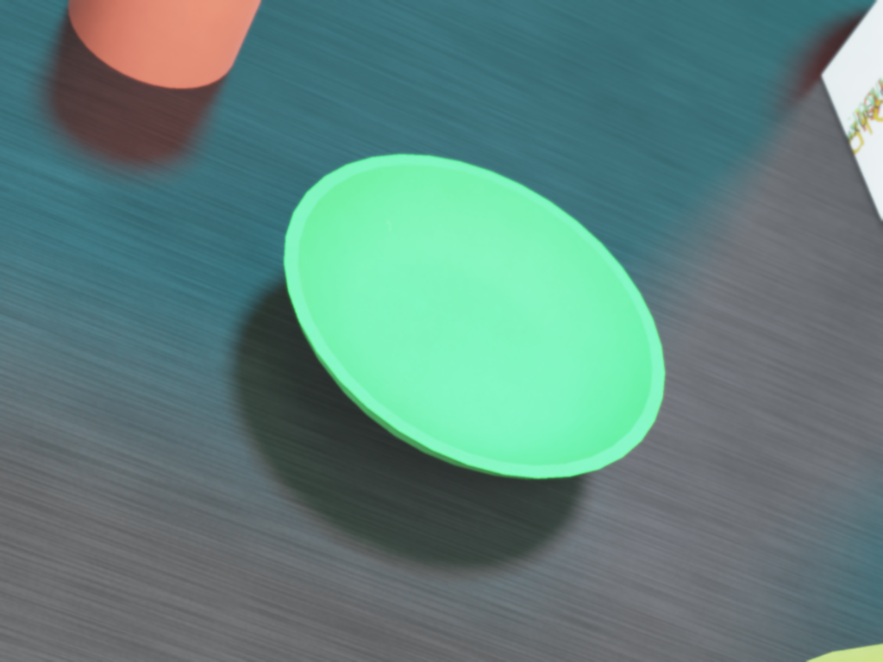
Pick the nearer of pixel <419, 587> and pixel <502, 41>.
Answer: pixel <419, 587>
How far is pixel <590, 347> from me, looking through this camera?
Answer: about 43.0 cm
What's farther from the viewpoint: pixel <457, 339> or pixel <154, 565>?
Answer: pixel <457, 339>
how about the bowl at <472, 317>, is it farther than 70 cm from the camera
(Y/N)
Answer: N
